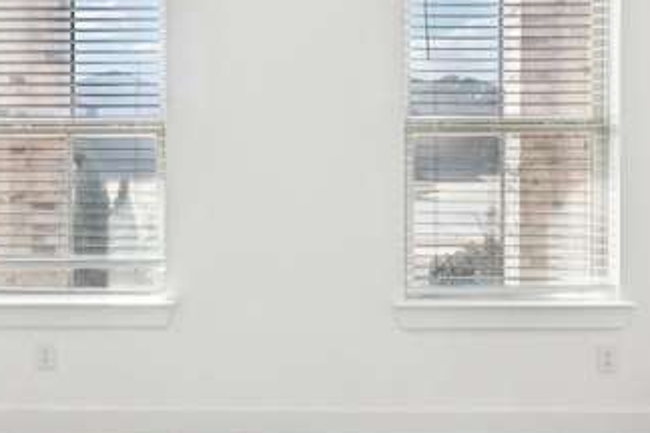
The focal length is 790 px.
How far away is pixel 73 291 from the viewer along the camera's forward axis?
318 cm

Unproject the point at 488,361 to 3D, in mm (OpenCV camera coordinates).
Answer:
(627, 555, 3134)

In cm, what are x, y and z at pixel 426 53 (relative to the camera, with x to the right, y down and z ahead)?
(40, -64, 308)

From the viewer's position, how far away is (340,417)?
3118 millimetres

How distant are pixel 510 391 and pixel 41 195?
2004 millimetres

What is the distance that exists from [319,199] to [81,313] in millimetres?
1026

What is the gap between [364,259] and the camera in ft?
10.1

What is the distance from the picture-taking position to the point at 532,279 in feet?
10.5

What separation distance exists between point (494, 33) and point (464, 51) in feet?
0.45

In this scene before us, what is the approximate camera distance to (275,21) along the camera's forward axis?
298 centimetres

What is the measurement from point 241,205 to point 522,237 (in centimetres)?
112

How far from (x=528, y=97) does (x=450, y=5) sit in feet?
1.57

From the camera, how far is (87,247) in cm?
316

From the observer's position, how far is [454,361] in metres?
3.13

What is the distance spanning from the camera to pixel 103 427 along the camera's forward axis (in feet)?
10.2

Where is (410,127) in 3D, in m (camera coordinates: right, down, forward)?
(0.33, -0.35, 3.10)

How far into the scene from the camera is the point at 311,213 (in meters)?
3.06

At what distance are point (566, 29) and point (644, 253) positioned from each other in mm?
922
